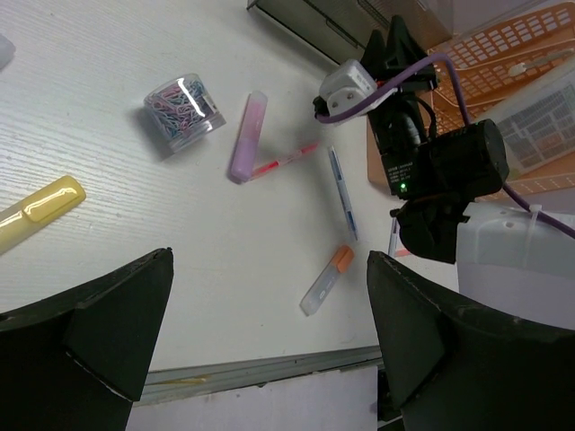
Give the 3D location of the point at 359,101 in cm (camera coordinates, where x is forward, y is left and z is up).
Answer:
(32.9, -7.4, 10.9)

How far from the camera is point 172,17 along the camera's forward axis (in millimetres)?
373

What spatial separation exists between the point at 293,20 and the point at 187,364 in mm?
443

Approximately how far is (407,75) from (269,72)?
195 millimetres

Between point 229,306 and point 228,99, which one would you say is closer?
point 229,306

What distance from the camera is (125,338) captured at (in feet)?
0.349

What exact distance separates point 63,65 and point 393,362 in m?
0.334

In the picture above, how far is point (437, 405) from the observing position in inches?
3.21

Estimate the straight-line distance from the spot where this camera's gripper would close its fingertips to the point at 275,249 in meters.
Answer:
0.276

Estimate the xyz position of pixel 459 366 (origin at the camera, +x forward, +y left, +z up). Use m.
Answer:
(0.071, -0.036, -0.030)

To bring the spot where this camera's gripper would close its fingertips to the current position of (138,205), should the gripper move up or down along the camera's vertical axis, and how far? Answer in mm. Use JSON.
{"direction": "up", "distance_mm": 29}

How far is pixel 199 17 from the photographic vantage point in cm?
39.7

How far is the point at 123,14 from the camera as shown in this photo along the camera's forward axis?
33.6cm

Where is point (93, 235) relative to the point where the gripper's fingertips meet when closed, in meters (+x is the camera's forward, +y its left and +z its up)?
(0.143, 0.151, 0.003)

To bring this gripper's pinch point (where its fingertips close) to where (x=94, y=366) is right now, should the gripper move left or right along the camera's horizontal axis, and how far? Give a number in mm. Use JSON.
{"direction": "left", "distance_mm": 42}

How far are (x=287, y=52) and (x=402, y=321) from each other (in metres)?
0.468

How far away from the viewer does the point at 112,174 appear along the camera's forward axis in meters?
0.309

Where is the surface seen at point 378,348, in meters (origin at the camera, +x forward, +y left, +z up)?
(0.537, -0.150, -0.199)

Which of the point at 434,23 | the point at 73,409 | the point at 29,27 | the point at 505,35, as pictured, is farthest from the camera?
the point at 505,35

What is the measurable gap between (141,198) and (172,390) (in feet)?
0.579

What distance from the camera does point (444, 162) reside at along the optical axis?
35.8 cm

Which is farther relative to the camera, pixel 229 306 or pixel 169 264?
pixel 229 306

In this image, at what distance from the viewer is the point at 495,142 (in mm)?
348

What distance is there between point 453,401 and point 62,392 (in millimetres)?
85

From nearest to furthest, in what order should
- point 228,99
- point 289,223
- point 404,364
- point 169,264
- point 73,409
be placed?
point 73,409 → point 404,364 → point 169,264 → point 228,99 → point 289,223

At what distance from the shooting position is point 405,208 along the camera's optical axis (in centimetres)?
40.6

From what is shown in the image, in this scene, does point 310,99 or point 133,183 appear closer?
point 133,183
